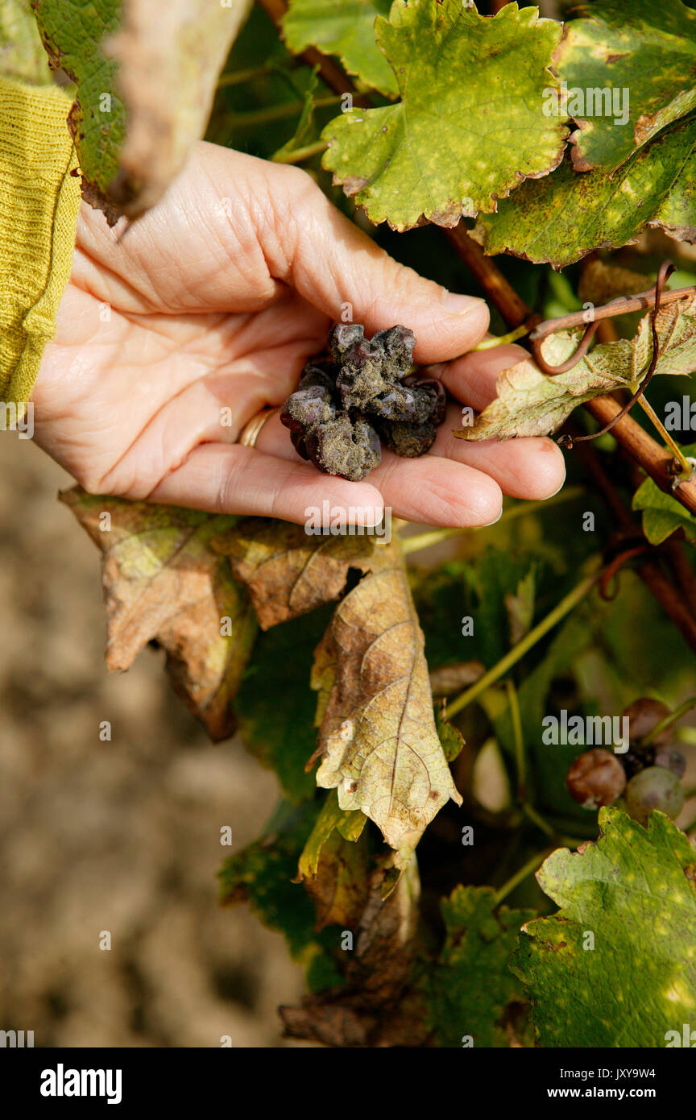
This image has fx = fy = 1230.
Tell me how far into the scene the leaf with brown spot seen at (172,597) sits, measured from the camera. (Unit: cm)
37.3cm.
Which of the spot at pixel (498,67) and the spot at pixel (139,429) is at the front, depth-wise?
The spot at pixel (498,67).
How far away does the brown dried leaf seen at (356,669) sit from the point where this was shot, in cm?
33.8cm.
How far away from the viewer does the spot at pixel (153,585) sit, in cm?
37.1cm.
How far back from the lens is the spot at pixel (618,959), in cm?
32.0cm.
What's the distance between the leaf with brown spot seen at (172,597) and the spot at pixel (153,585), in cm?
0.7cm.
